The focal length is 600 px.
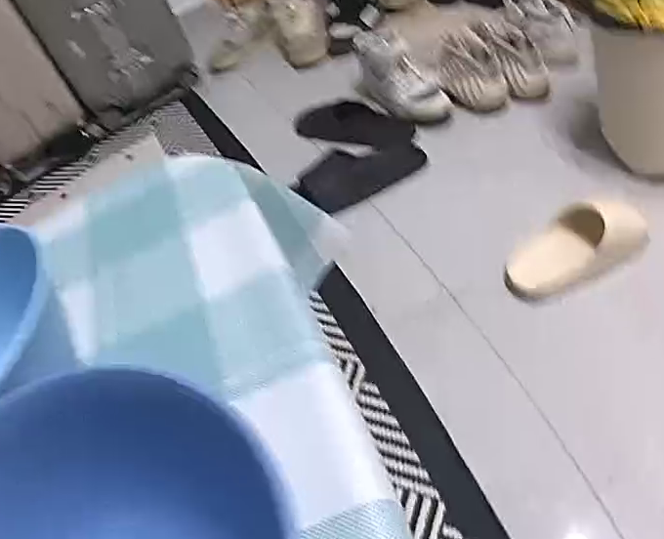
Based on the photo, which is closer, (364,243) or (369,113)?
(364,243)

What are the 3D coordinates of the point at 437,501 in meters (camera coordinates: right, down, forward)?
(0.132, 0.260, 0.654)

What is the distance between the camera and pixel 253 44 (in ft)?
5.412

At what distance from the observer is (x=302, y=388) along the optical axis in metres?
0.281

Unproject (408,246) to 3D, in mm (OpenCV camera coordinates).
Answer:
(124, -39, 967)

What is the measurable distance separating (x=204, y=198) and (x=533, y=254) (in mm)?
598

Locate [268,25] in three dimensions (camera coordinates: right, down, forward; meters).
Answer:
(-0.149, -0.706, 1.630)

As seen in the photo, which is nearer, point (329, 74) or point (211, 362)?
point (211, 362)

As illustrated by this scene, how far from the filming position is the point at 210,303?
13.36 inches

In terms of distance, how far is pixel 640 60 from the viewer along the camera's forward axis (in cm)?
79.7

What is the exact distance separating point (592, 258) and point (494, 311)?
17.3 centimetres

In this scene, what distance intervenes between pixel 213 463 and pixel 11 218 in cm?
149.8

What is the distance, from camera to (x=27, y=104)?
1458 mm

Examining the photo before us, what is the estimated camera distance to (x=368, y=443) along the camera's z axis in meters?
0.257

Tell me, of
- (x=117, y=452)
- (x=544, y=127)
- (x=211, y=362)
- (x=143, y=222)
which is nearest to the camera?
(x=117, y=452)

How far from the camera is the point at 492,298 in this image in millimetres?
854

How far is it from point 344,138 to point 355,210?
0.218 meters

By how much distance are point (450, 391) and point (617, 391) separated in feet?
0.744

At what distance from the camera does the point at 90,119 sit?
5.172ft

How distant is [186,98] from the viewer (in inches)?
62.85

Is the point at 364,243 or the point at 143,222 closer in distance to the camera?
the point at 143,222

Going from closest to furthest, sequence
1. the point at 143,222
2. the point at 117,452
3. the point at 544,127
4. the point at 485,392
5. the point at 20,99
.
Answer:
the point at 117,452, the point at 143,222, the point at 485,392, the point at 544,127, the point at 20,99

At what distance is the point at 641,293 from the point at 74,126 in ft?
4.776
